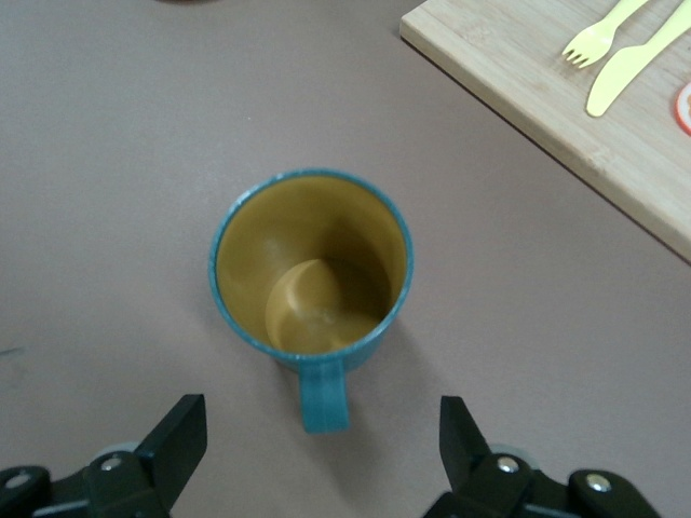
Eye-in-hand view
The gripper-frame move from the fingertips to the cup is 1.4 centimeters left, 5.6 centimeters up and 10.6 centimeters forward.
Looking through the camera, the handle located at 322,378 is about 16.0 centimeters away.
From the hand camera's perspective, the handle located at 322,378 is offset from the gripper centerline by 1.9 centimeters up.
